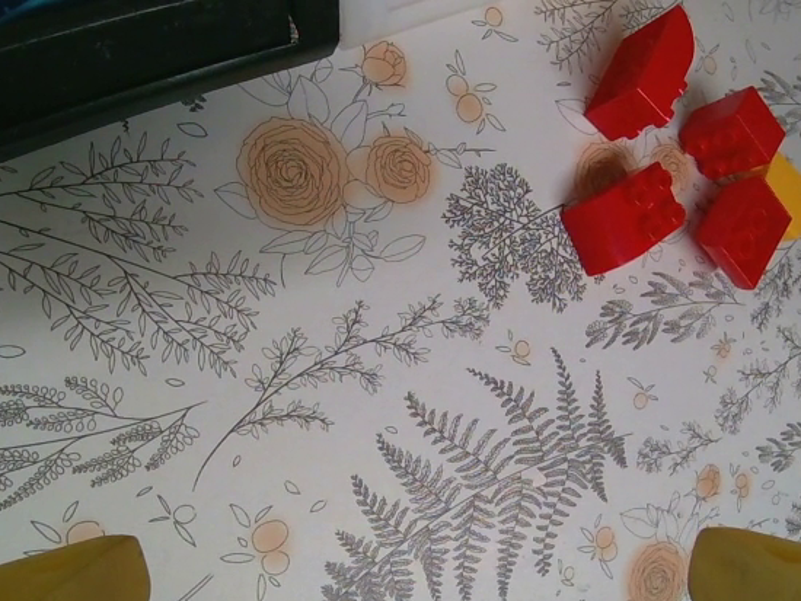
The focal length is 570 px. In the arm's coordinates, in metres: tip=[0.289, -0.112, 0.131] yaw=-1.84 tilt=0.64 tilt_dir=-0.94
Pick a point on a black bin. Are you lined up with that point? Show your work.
Black bin: pixel (112, 50)
Spot straight below the gripper: (275, 460)
Offset right in the picture ~ -0.050 m
Offset up in the picture ~ 0.114 m
Picture right, in the arm's axes = (cos(yaw), sin(yaw)) = (cos(-1.84), sin(-1.84)) = (-0.266, -0.964)
Picture up, in the arm's axes = (-sin(yaw), cos(yaw)) = (0.964, -0.266)
Move = offset right * picture right + offset up * picture up = -0.050 * (-0.266, -0.964) + 0.114 * (0.964, -0.266) = (0.123, 0.018) m
Goal = tip + move = (0.289, -0.112) + (0.123, 0.018) = (0.412, -0.094) m
Length of the move = sqrt(0.123**2 + 0.018**2) = 0.124 m
Lined up (within 0.02 m)? 0.124 >= 0.02, so no
